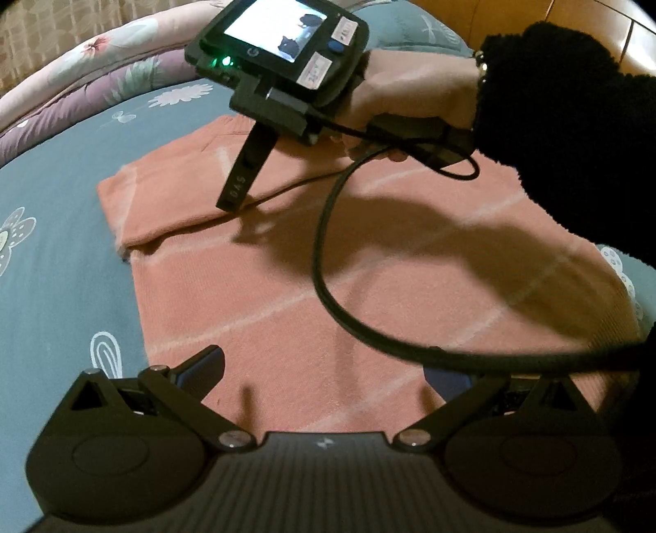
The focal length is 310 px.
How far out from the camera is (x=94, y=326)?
0.186 meters

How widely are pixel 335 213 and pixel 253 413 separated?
0.591 ft

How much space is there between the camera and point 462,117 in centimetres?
15.7

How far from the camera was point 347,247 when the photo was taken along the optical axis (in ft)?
0.795

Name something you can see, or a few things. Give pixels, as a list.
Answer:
- black cable (318,263)
- black fuzzy sleeve (574,123)

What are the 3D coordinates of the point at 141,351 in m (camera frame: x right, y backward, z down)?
(-0.127, -0.179, 0.052)

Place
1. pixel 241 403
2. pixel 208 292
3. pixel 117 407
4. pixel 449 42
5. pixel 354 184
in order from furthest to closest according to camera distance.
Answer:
1. pixel 449 42
2. pixel 354 184
3. pixel 208 292
4. pixel 241 403
5. pixel 117 407

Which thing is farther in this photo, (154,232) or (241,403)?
(154,232)

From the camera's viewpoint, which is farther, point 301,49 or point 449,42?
point 449,42

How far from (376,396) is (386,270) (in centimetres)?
9.8

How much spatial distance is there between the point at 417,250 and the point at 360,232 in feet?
0.163

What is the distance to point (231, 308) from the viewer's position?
0.203 m

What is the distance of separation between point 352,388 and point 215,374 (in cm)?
8.3

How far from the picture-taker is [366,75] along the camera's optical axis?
0.505 feet

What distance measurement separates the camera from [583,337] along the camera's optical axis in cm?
19.1

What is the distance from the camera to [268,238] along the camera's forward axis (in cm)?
24.7

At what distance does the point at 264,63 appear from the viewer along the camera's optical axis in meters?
0.125

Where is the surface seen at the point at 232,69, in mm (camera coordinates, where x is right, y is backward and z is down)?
(-48, -126, -107)
